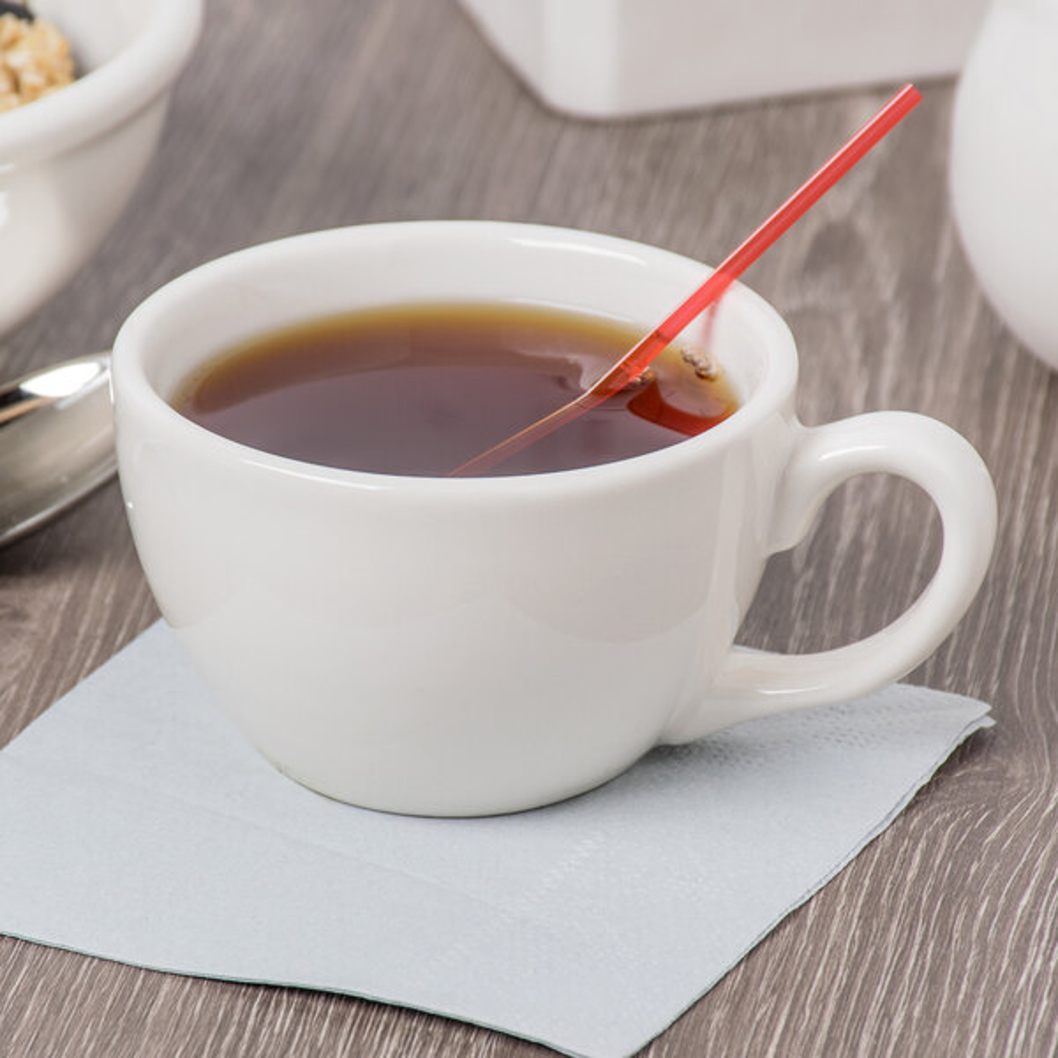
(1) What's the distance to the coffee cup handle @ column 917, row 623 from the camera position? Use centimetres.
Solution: 35.3 centimetres
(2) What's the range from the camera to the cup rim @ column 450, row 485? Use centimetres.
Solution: 31.9 centimetres
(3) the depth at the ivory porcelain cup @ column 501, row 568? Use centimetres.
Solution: 32.4 centimetres
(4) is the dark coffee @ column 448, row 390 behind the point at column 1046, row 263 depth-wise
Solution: no
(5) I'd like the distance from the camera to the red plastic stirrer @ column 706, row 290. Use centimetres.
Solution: 36.5 centimetres
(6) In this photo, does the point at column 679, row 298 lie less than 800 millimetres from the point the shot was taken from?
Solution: yes
